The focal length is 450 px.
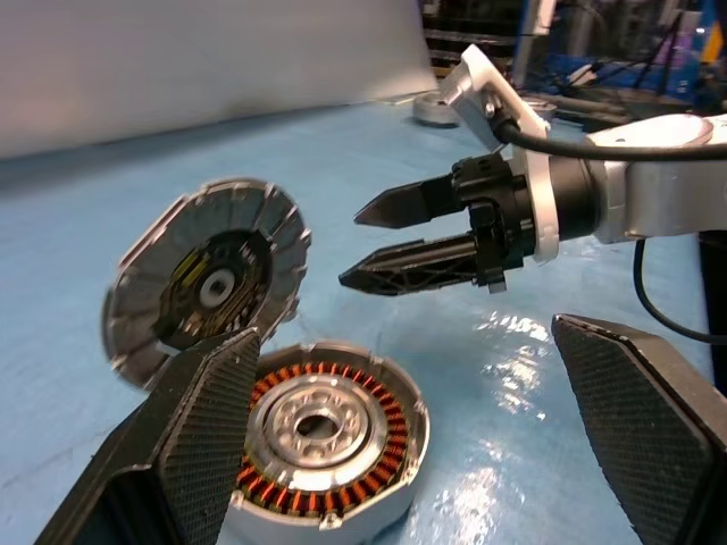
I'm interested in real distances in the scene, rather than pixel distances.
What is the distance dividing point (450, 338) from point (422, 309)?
32mm

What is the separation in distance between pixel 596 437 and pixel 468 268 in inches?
5.22

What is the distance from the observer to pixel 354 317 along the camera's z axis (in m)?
0.286

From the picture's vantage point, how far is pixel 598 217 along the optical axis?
0.213 metres

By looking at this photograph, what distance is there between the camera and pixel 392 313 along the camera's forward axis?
0.294 m

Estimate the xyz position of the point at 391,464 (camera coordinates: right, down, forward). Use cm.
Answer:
(1.1, 7.3, 17.2)

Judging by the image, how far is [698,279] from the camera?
0.367 meters

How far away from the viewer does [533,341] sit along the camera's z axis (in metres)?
0.285

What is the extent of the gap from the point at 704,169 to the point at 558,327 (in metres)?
0.138

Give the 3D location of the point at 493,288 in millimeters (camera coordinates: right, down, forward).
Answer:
(65, 7, 226)

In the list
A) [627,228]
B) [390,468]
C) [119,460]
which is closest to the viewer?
[119,460]

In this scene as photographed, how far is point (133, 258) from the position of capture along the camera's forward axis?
0.131 metres

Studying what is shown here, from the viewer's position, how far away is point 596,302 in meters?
0.325

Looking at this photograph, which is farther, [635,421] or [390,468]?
[390,468]

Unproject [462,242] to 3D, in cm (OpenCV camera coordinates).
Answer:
(4.8, -1.6, 21.5)

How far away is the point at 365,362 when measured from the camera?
0.689 ft

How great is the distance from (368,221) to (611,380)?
0.688ft

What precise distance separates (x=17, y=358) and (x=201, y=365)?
0.772 ft

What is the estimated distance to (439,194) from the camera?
0.850 feet

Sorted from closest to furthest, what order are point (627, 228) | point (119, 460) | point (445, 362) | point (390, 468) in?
point (119, 460) → point (390, 468) → point (627, 228) → point (445, 362)

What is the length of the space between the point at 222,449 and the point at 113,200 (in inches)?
16.08

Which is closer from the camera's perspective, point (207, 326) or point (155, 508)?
point (155, 508)
